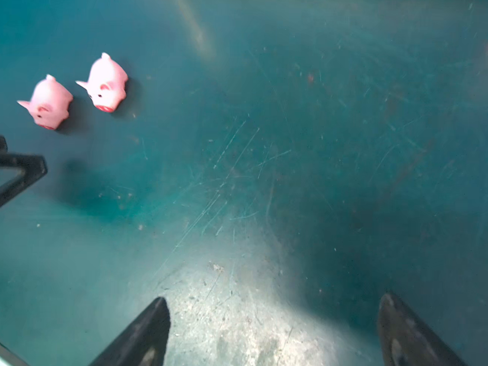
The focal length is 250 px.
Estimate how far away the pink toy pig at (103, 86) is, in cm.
22.8
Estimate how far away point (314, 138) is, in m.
0.200
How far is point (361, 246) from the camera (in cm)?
17.3
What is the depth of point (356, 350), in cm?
16.0
